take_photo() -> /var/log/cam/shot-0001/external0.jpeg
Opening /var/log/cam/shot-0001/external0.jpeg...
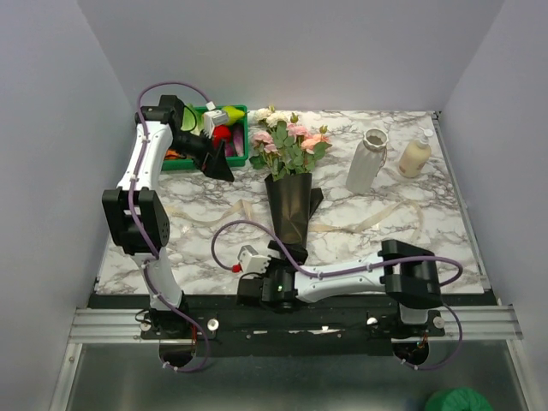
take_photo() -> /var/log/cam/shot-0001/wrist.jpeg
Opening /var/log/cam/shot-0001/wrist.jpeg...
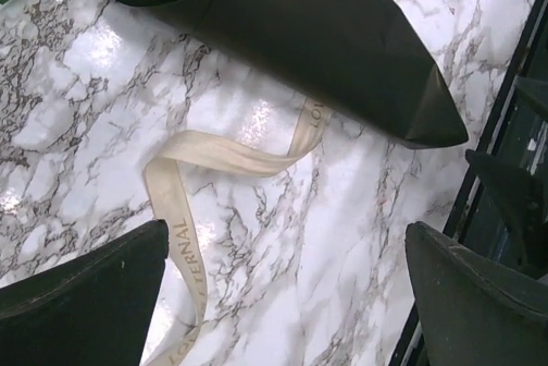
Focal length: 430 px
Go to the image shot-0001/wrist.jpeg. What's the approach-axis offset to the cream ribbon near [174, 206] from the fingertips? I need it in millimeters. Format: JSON {"result_mm": 104}
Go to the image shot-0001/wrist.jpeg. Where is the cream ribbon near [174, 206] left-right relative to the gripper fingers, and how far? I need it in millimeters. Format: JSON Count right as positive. {"right_mm": -89}
